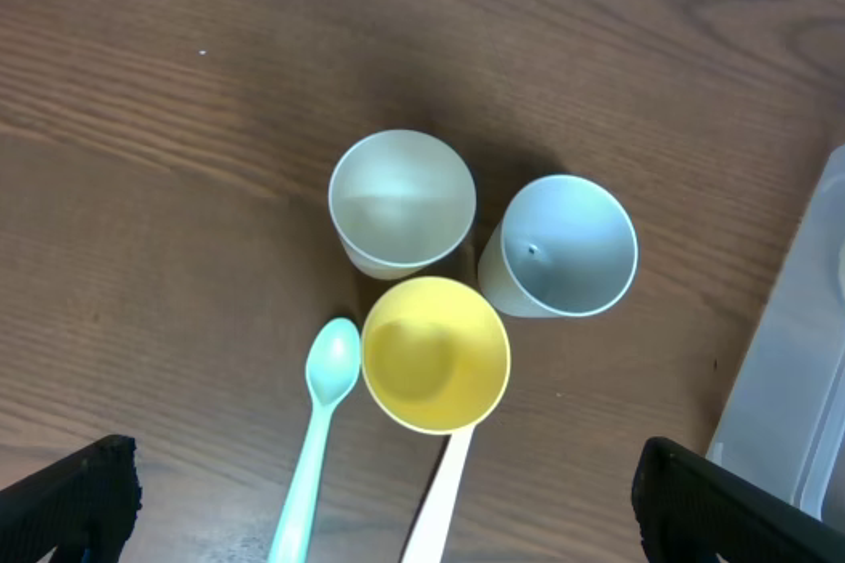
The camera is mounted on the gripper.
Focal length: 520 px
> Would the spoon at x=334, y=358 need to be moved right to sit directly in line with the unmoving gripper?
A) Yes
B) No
A
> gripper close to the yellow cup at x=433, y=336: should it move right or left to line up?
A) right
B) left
A
